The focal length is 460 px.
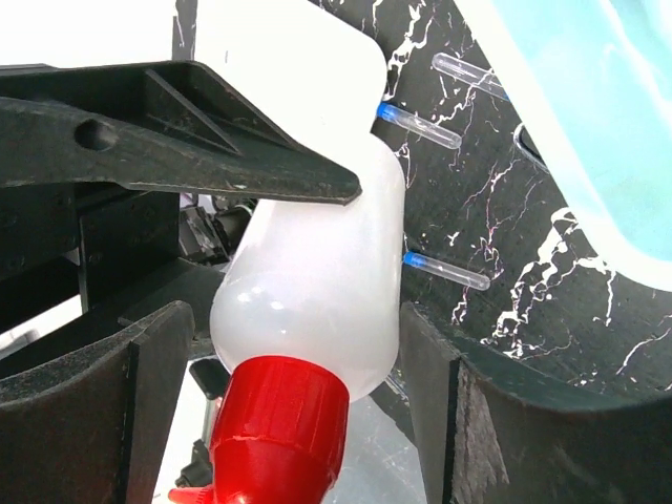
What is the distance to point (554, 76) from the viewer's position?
191mm

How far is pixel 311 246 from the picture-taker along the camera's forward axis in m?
0.135

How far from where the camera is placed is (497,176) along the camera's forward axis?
0.361 meters

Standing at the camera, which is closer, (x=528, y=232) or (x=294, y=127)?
(x=528, y=232)

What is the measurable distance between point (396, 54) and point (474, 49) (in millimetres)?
72

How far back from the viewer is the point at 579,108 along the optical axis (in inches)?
7.58

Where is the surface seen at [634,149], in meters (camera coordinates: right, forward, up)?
(0.133, 0.208, 0.046)

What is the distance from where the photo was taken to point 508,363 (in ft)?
0.303

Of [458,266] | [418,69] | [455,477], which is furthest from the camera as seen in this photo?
[458,266]

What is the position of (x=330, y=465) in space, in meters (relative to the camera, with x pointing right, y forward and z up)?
(-0.001, 0.109, -0.051)

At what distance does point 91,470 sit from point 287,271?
66mm

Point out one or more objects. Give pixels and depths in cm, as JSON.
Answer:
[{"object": "red cap", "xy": [274, 431], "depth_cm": 10.5}]

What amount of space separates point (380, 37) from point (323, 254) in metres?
0.322

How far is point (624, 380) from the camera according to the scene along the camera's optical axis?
0.340 metres

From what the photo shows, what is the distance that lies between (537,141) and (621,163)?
4.1 centimetres

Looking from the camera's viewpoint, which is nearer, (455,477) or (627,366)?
(455,477)

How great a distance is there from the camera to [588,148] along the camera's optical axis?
0.606ft

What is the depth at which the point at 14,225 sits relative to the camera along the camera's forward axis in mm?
132
